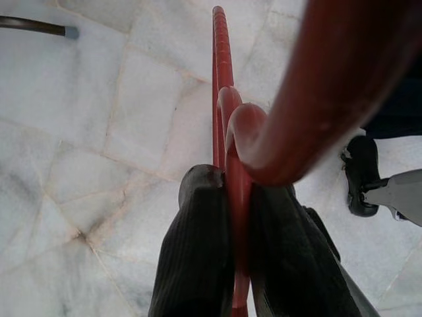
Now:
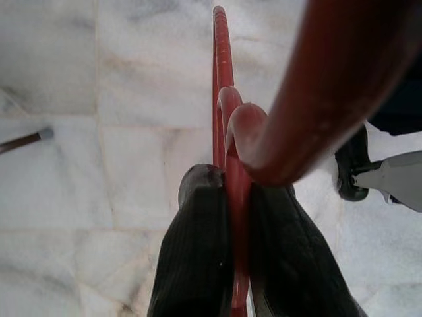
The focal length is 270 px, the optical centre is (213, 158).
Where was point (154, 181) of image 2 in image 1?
[159, 122]
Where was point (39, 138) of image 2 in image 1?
[63, 33]
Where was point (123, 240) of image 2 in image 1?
[105, 168]
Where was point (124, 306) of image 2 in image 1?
[81, 233]
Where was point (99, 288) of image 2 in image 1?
[63, 207]
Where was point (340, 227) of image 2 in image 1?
hidden
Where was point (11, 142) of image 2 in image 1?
[34, 23]
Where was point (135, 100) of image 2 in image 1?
[172, 36]
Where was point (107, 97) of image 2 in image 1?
[146, 22]
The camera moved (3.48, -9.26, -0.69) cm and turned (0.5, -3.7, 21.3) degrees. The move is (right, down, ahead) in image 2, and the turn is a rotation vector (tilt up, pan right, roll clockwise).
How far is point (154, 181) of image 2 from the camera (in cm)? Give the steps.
In image 1: (159, 122)
Lens distortion: small
Corrected for the turn = (159, 122) rotated by (-0.5, 3.7, -21.3) degrees = (168, 143)
Disparity in y = 143 - 181 = -38 px
Pixels from centre = 143 - 158 = -15 px
Depth = (focal length · move down - pixels from centre · move ahead) / disparity = (270 · (-9.26) - (-15) · (-0.69)) / (-38) = (-2500.2 - 10.35) / (-38) = -2510.55 / (-38) = 66.1 cm
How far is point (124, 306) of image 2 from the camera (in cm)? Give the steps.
In image 1: (81, 233)
Lens distortion: small
Corrected for the turn = (81, 233) rotated by (-0.5, 3.7, -21.3) degrees = (137, 272)
Disparity in y = 272 - 306 = -34 px
Pixels from centre = 272 - 158 = 114 px
Depth = (focal length · move down - pixels from centre · move ahead) / disparity = (270 · (-9.26) - 114 · (-0.69)) / (-34) = (-2500.2 - (-78.66)) / (-34) = -2421.54 / (-34) = 71.2 cm
